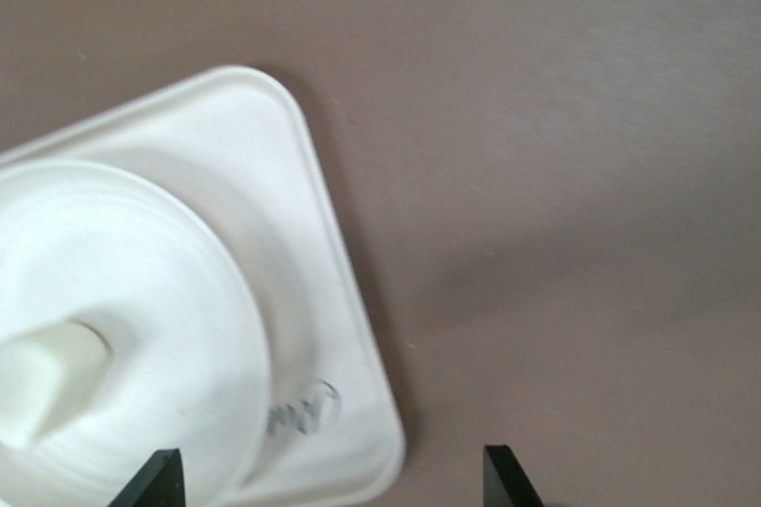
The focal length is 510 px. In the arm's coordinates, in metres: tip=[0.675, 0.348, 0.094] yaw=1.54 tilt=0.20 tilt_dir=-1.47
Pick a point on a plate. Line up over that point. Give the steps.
Plate: pixel (168, 281)
Spot straight below the gripper: (379, 367)
Gap right in the image ~ -0.108 m
Gap up in the image ~ 0.041 m
Image right, in the arm's axes = (cos(yaw), sin(yaw)) = (cos(1.54), sin(1.54)) = (0.031, 1.000)
Image up, in the arm's axes = (-sin(yaw), cos(yaw)) = (-1.000, 0.031)
Move = gap right * image right + gap up * image up = -0.108 * (0.031, 1.000) + 0.041 * (-1.000, 0.031) = (-0.044, -0.107) m
New position = tip + move = (0.675, 0.348) + (-0.044, -0.107) = (0.631, 0.241) m
Distance to move = sqrt((-0.044)**2 + (-0.107)**2) = 0.116 m
Lined up before moving (within 0.02 m)? 0.116 >= 0.02, so no
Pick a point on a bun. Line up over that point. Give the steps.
Bun: pixel (41, 374)
Spot straight below the gripper: (379, 367)
Gap right in the image ~ -0.161 m
Gap up in the image ~ 0.000 m
Image right, in the arm's axes = (cos(yaw), sin(yaw)) = (cos(1.54), sin(1.54)) = (0.031, 1.000)
Image up, in the arm's axes = (-sin(yaw), cos(yaw)) = (-1.000, 0.031)
Move = gap right * image right + gap up * image up = -0.161 * (0.031, 1.000) + 0.000 * (-1.000, 0.031) = (-0.005, -0.161) m
New position = tip + move = (0.675, 0.348) + (-0.005, -0.161) = (0.670, 0.187) m
Distance to move = sqrt((-0.005)**2 + (-0.161)**2) = 0.161 m
Lined up before moving (within 0.02 m)? 0.161 >= 0.02, so no
